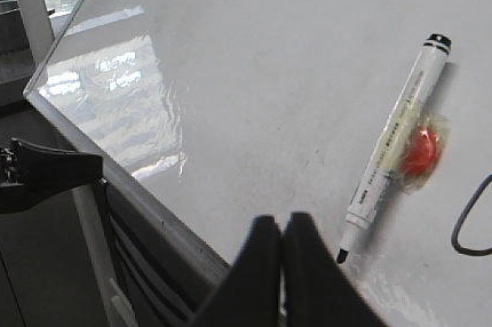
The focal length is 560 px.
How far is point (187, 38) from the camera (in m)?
0.595
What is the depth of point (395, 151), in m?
0.307
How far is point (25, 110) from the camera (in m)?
0.982
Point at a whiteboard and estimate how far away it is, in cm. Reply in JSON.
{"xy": [236, 53], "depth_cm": 51.0}
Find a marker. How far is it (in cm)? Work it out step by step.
Position in the image: (390, 146)
Edge pixels: (376, 142), (403, 154)
Size in the image = √((403 − 376)² + (154 − 142)²) = 30 px
Physical size ≈ 1.6 cm
Depth = focal length × physical size / size in the image = 560 × 1.6 / 30 = 29.9 cm
